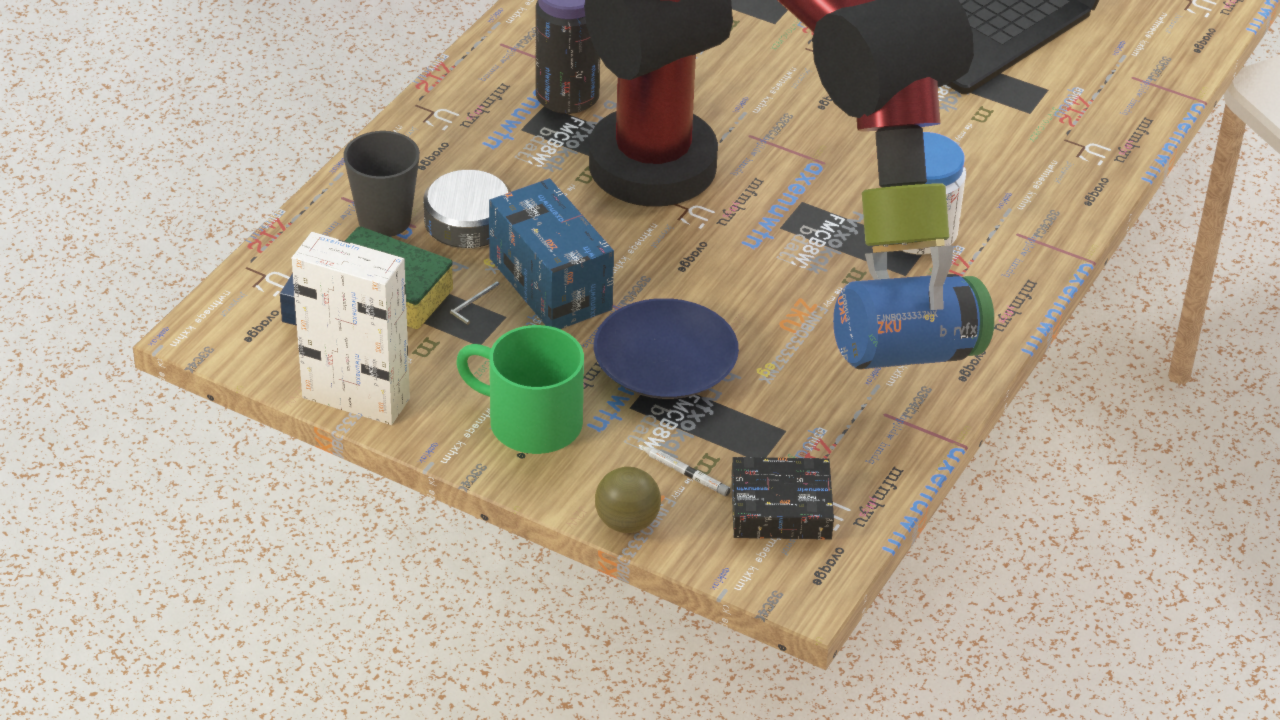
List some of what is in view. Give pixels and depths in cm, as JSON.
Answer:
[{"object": "box", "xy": [351, 327], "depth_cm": 243.8}, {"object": "jar", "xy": [909, 322], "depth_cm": 242.1}]

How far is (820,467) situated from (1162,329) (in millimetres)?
1271

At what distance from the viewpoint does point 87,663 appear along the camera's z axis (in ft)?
10.296

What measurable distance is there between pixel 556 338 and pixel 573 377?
6.3cm

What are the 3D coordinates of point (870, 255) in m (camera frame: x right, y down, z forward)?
(0.206, -0.093, 2.513)

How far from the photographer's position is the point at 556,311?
258.1cm

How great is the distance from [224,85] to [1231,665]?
1.621m

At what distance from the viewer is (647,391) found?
2.532 meters

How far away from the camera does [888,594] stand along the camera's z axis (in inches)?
127.80

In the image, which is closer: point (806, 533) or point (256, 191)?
point (806, 533)

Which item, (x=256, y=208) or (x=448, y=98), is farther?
(x=256, y=208)

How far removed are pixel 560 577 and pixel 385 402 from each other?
80.8 centimetres

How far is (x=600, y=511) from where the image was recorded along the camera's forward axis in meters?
2.388

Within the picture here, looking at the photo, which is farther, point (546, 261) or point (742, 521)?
point (546, 261)

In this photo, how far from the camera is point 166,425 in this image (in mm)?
3419

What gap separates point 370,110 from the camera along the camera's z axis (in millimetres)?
3884

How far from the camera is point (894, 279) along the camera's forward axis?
2449 millimetres

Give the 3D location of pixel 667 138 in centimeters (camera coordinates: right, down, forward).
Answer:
(2.6, -21.3, 270.8)
